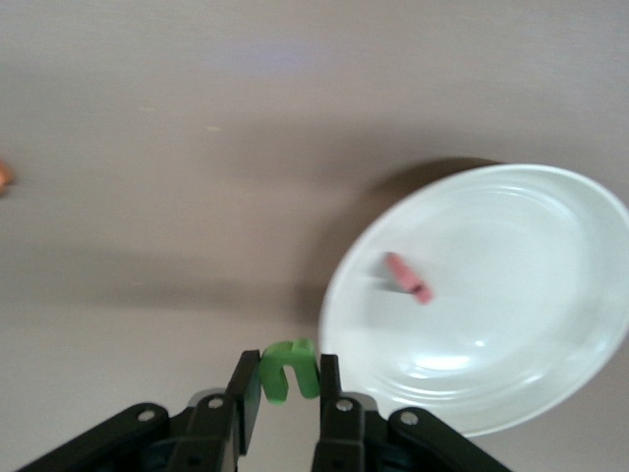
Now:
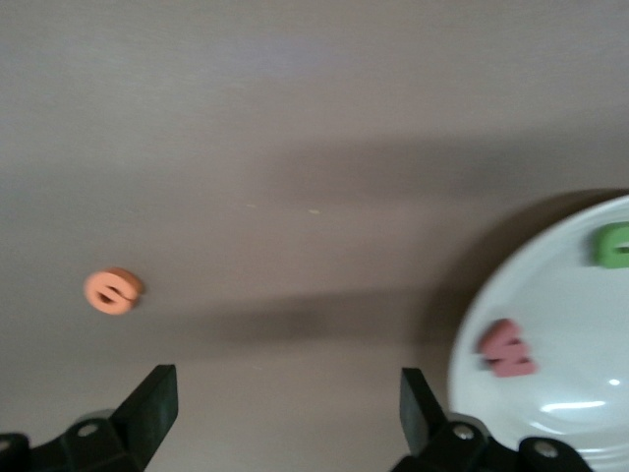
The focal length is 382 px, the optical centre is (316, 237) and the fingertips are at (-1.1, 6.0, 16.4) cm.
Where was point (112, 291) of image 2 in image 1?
out of view
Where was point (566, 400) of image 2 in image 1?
[437, 355]
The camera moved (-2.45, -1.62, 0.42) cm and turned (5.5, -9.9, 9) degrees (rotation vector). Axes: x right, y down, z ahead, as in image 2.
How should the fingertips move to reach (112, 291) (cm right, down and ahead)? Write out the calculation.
Match in image 1: out of view, so can't triangulate
Estimated depth ≈ 21.0 cm
Right of the camera ≈ -11.4 cm
Down from the camera ≈ 3.0 cm
Offset = (right, down, depth) − fingertips = (-11.4, 3.0, 21.0) − (-1.1, 6.0, 16.4) = (-10.3, -3.0, 4.6) cm
Would closing now pinch that exact spot? no
